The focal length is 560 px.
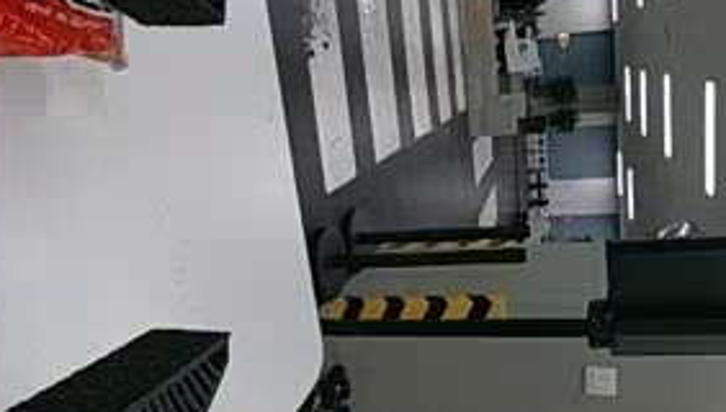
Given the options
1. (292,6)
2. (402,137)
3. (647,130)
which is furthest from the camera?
(647,130)

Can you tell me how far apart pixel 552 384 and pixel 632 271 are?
1028 millimetres

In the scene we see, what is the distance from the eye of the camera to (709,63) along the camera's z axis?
216.78 inches

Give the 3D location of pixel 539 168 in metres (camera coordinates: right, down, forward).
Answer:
(4.560, -0.960, 13.961)

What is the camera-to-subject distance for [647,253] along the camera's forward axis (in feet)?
4.81

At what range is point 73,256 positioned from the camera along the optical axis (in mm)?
386

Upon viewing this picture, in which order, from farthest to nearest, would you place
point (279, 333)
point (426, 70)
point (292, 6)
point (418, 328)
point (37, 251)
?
point (426, 70) → point (292, 6) → point (418, 328) → point (279, 333) → point (37, 251)

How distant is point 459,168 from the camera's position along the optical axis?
18.961 feet

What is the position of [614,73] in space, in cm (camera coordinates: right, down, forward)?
(620.1, -327.5, 1299.0)

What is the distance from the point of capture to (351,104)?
9.630 feet

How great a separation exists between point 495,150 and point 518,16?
7.942ft

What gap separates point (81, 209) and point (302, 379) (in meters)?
0.36

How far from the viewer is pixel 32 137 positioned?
0.36 metres

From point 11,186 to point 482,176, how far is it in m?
7.32

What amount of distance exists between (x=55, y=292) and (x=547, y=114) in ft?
46.71

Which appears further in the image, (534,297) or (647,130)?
(647,130)

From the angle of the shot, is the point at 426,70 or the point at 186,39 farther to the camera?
the point at 426,70

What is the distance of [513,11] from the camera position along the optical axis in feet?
31.00

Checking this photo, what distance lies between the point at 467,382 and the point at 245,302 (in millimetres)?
2076

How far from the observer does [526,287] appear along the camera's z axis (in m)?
2.48

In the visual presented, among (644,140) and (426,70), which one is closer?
(426,70)

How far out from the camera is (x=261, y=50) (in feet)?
1.97

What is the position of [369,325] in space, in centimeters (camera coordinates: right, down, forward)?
(2.5, 34.7, 166.2)
